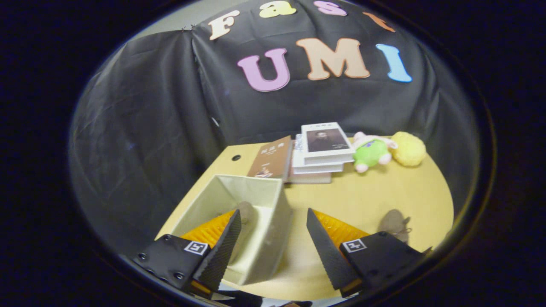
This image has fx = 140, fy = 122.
Find the storage box. Give the pixel, then the depth in m. If something is missing from the image, reply N/A. -> (266,232), 0.203 metres
Give a pixel on the yellow wooden table, and its distance along the optical axis in m. If something is missing from the image, reply N/A. -> (371,196), 0.352 metres
What is the distance between the spot at pixel (361,215) and the spot at pixel (275,231), measured point to point? -> 0.253 metres.
What is the distance between the camera and the spot at pixel (374,161)? -> 0.398 metres.
Is the brown book nearer the camera than the spot at pixel (361,190) is? If something is missing from the image, reply N/A. -> Nope.
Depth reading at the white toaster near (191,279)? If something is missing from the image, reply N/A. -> N/A
